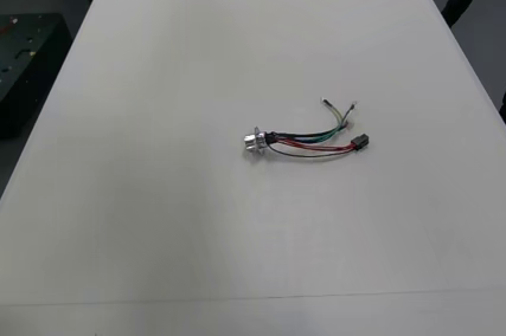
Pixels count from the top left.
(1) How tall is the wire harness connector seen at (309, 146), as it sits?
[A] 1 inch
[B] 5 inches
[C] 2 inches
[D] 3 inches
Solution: [A]
